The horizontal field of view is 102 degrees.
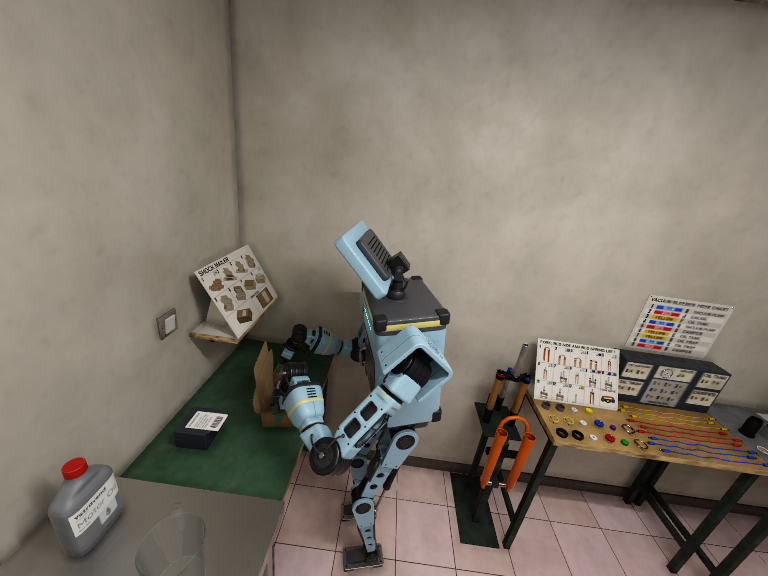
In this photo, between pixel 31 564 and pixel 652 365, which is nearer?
pixel 31 564

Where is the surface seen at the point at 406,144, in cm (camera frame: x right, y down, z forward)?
(9.7, -61.8, 133.5)

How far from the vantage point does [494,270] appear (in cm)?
152.1

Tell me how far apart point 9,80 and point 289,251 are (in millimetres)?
1014

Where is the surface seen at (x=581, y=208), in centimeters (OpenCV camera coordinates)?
(88.6, -35.6, 139.0)

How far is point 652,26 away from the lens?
114.0 centimetres

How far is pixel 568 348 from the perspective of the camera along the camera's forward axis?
1585mm

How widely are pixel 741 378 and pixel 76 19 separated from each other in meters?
2.972

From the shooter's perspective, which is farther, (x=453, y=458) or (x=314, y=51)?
(x=453, y=458)

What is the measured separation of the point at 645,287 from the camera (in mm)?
1509

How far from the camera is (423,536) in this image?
1.660 meters

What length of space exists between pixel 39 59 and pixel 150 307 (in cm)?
65.4

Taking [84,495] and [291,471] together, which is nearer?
[84,495]

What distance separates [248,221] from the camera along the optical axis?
1.501 meters

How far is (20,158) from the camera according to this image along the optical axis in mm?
612

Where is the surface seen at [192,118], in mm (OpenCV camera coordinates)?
(-667, -591, 1081)

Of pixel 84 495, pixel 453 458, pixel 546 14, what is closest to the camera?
pixel 84 495

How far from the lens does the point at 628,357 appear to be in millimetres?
1556

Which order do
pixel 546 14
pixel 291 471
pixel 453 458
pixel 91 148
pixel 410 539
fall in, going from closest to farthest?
pixel 91 148 → pixel 291 471 → pixel 546 14 → pixel 410 539 → pixel 453 458

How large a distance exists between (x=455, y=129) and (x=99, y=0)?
1123 millimetres

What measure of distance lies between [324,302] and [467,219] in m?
0.830

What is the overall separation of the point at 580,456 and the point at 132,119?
2671 mm

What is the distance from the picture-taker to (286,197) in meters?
1.448
